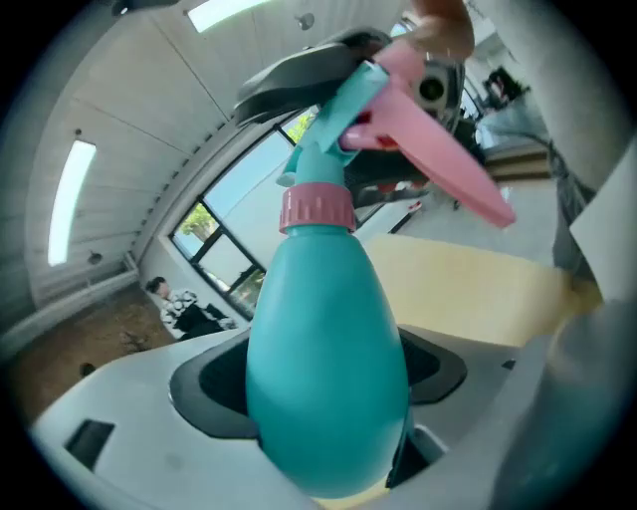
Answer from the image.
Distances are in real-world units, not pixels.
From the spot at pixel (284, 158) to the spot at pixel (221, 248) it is 1.9 meters.
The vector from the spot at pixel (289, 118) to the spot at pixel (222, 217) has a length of 2.1 meters.
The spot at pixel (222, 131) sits 1.6 meters from the camera.
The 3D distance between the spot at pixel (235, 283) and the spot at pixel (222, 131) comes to 2.5 meters.
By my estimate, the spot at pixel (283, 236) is 2.5 meters from the camera.
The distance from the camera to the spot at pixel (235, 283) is 2.5 meters.
